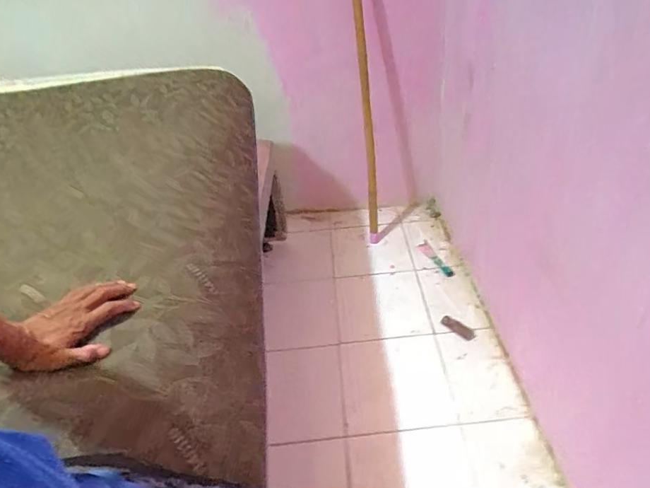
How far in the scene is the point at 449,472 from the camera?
101.7cm

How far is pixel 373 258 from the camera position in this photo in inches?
66.23

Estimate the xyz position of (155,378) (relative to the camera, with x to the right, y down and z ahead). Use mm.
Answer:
(-216, 173, 575)

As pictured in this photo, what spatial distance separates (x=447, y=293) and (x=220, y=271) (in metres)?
0.980

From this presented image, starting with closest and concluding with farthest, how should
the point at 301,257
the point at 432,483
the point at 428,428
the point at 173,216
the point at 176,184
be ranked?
the point at 173,216, the point at 176,184, the point at 432,483, the point at 428,428, the point at 301,257

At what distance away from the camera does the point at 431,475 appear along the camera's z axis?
3.335 ft

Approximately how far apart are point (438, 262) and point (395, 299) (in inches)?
10.65

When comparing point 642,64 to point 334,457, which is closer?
point 642,64

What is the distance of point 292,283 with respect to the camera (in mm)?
1653

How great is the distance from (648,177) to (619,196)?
0.158m

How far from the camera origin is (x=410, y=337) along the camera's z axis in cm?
135.7

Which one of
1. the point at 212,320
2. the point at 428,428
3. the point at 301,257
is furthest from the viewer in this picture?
the point at 301,257

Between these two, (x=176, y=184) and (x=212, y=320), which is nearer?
(x=212, y=320)

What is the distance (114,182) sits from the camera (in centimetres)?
89.9

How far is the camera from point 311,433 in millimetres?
1126

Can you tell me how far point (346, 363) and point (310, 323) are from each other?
0.200m

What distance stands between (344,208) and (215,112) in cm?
97.1

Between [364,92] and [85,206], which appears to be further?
[364,92]

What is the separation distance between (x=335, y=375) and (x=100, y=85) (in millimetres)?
1066

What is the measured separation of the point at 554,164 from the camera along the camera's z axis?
54.78 inches

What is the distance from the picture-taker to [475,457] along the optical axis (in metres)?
1.043

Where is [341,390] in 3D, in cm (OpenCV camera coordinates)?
(4.9, 41.9, 124.6)

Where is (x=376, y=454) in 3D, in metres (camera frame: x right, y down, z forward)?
(0.130, 0.523, 1.072)
